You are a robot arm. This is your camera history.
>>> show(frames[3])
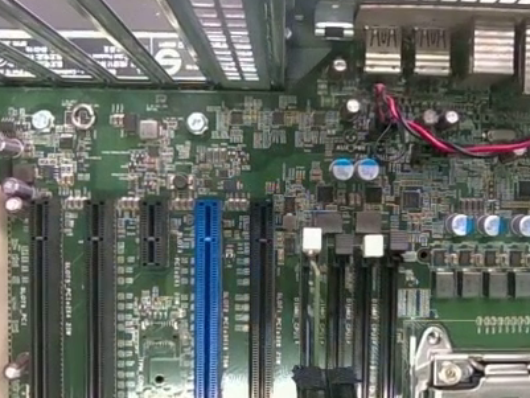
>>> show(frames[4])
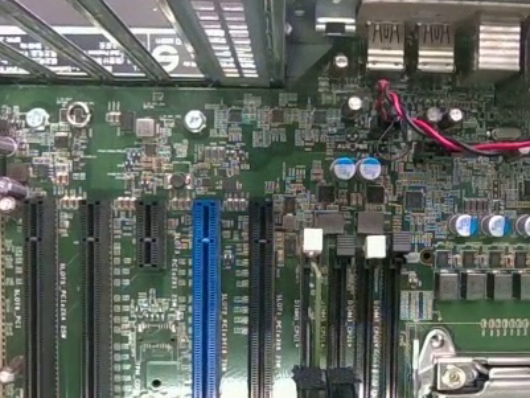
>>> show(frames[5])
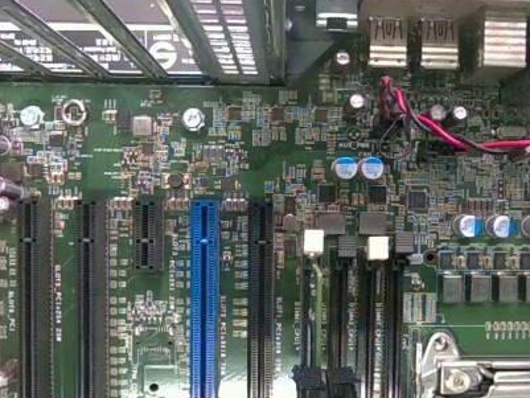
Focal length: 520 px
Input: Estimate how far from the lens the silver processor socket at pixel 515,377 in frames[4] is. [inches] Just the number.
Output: 7.4
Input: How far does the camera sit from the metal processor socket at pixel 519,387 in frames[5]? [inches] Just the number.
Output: 7.2
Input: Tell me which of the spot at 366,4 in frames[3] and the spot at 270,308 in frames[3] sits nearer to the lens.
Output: spot at 366,4 in frames[3]
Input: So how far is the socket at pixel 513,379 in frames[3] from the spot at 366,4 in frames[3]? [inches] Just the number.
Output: 5.9
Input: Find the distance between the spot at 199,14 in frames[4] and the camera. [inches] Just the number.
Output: 4.9
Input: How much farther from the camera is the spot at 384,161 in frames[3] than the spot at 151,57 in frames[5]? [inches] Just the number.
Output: 1.4
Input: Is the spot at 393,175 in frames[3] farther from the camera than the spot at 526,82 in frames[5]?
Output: Yes
